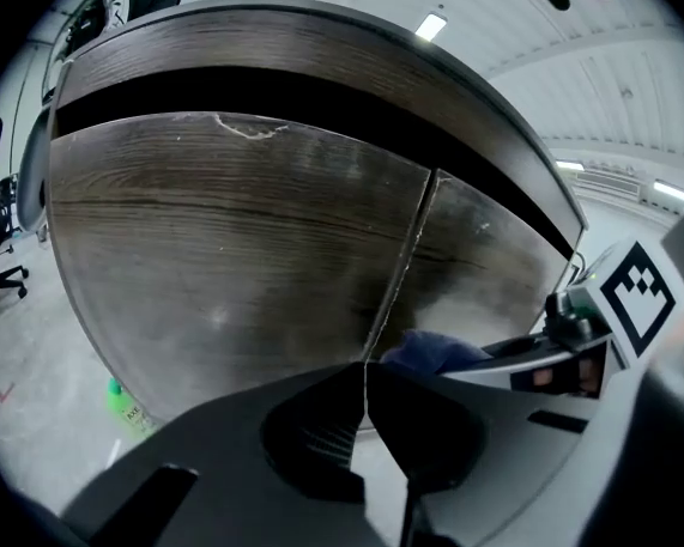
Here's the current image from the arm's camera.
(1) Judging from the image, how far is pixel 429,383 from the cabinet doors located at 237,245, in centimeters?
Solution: ~13.7 cm
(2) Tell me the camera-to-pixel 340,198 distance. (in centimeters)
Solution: ~11.4 cm
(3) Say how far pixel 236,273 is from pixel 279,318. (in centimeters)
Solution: ~5.1 cm
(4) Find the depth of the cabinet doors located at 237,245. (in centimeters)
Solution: ~11.7 cm
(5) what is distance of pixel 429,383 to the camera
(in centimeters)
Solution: ~6.5 cm
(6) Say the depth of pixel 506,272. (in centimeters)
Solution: ~17.1 cm
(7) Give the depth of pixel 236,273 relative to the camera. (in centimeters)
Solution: ~12.5 cm
